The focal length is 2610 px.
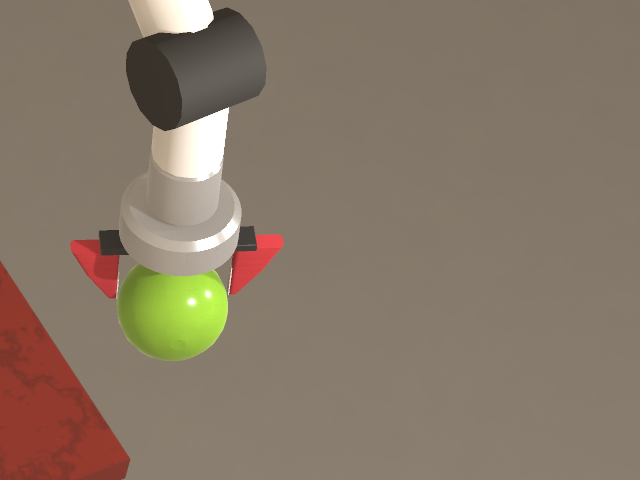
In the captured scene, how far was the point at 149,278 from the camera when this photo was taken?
167.3 centimetres

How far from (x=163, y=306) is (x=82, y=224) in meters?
1.512

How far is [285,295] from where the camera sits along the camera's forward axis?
316.1 cm

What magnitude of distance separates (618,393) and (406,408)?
0.901 feet

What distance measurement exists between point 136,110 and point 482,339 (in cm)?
53.0

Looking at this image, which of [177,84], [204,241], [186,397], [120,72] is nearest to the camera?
[177,84]

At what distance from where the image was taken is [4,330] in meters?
2.061

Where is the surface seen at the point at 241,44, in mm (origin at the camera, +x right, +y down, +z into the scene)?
(-46, -115, 1543)

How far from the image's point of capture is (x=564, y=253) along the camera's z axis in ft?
10.846

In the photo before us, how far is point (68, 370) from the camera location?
2049mm

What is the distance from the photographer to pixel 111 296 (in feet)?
5.541

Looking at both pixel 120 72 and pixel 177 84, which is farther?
pixel 120 72

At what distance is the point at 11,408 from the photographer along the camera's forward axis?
201.3cm

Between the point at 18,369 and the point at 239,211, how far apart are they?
1.481 ft

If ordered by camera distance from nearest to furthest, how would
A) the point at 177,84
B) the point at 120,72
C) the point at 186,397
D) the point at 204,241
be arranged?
the point at 177,84 → the point at 204,241 → the point at 186,397 → the point at 120,72

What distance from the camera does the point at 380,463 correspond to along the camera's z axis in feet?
9.934

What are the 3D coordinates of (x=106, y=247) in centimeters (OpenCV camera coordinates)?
(-13.5, 0.5, 164.9)

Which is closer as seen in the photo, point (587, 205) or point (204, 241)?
point (204, 241)

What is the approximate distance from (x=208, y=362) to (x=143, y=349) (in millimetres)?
1384

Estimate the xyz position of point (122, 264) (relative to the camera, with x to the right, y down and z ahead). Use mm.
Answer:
(-237, 29, 3138)

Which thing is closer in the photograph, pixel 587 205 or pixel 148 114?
pixel 148 114

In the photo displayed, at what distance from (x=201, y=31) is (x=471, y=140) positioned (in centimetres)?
188.1

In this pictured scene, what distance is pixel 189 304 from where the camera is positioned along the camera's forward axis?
1.668 m
